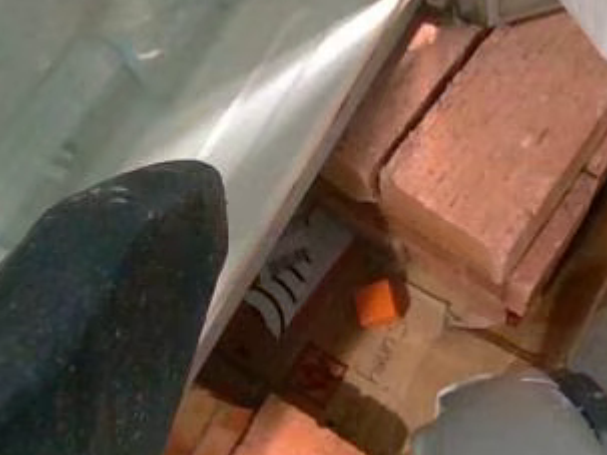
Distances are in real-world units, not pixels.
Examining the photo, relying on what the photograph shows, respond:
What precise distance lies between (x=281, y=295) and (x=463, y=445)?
404 mm

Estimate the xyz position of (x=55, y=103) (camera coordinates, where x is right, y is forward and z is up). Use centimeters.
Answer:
(-12.5, 43.5, 6.4)

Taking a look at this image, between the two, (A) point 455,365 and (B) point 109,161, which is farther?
(A) point 455,365

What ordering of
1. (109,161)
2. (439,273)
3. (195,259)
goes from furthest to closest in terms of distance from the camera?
(439,273) > (109,161) > (195,259)

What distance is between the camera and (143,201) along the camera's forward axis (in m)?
0.09

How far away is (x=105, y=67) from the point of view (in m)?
0.45

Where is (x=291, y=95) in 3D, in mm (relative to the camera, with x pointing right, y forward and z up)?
(-7, 479, 77)

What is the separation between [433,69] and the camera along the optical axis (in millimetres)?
518

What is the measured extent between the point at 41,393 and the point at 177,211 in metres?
0.03

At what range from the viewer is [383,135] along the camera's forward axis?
1.689 ft

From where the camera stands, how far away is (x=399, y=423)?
25.11 inches

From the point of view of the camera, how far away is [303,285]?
691 millimetres

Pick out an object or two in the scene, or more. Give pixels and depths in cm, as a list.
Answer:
- bricks (509,135): 49.7 cm

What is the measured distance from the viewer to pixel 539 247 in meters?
0.54

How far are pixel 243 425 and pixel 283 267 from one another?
0.486 feet

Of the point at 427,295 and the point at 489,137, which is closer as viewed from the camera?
the point at 489,137

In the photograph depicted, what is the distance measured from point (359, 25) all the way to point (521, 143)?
0.12m

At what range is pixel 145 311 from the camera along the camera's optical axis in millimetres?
78
